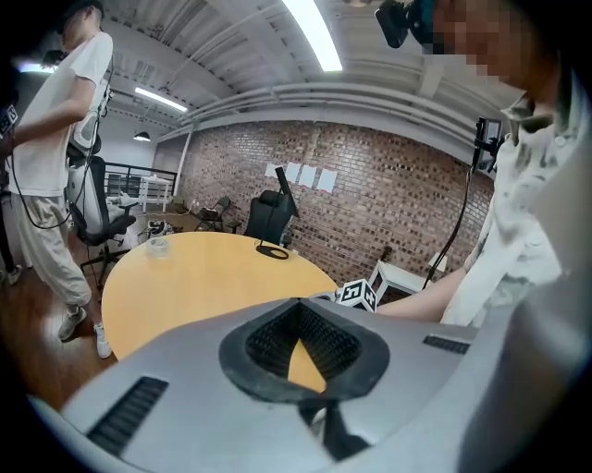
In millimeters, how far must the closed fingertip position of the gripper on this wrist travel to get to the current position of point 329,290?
623

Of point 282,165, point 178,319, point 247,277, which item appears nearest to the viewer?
point 178,319

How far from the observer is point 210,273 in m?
0.488

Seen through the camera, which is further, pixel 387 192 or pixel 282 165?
pixel 282 165

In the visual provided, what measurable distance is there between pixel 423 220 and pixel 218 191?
3.468 meters

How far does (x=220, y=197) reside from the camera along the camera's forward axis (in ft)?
8.541

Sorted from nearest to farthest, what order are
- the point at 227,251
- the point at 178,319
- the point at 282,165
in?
the point at 178,319 < the point at 227,251 < the point at 282,165

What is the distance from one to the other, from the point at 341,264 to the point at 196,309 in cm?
175.3

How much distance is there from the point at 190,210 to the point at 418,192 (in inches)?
182.20

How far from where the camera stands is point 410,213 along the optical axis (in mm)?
1402

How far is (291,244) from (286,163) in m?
1.259

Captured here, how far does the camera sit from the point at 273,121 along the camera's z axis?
2.021 meters

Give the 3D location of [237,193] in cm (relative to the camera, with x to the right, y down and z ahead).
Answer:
(-111.5, -75.8, 241.9)

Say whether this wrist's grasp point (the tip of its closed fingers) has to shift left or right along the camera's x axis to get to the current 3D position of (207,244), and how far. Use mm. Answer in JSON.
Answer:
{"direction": "left", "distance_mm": 502}

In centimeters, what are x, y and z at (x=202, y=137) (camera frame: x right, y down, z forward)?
(-248.9, -254.5, 279.0)

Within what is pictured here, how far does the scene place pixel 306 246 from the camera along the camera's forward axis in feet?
6.568

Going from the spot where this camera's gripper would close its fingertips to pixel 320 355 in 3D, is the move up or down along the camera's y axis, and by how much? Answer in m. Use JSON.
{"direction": "down", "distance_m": 0.032}

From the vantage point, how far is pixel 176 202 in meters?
3.082

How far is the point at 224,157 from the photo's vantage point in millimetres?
2496

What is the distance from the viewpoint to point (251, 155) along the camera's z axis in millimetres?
2239

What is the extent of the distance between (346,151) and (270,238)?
59.49 inches

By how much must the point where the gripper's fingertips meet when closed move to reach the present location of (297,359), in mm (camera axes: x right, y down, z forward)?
(-8, 268, 175)

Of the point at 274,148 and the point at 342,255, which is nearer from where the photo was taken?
the point at 342,255

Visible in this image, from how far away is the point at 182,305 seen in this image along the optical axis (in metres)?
0.307

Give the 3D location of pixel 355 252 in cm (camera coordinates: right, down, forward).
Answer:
(75.7, 24.1, 172.9)

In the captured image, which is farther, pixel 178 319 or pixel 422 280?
pixel 422 280

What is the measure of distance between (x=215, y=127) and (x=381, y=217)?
13.090ft
